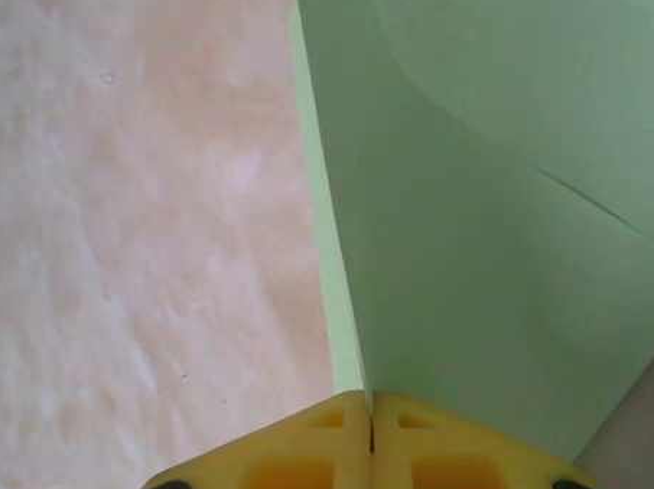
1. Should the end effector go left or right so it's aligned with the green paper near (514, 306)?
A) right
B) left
A
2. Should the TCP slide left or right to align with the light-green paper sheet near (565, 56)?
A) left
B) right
B
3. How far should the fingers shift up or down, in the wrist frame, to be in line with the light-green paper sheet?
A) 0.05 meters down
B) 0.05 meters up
B
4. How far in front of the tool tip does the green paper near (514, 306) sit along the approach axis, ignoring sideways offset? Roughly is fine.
0.01 meters.
